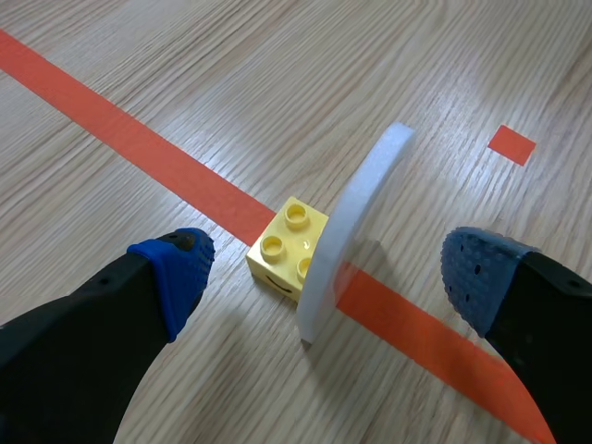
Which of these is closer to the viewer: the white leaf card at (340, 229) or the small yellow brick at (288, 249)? white leaf card
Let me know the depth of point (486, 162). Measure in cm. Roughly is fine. 18
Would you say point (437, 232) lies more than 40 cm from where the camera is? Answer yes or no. no
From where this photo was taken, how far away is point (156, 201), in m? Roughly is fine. 0.17
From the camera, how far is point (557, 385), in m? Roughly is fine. 0.08
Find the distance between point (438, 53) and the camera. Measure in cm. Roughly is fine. 22
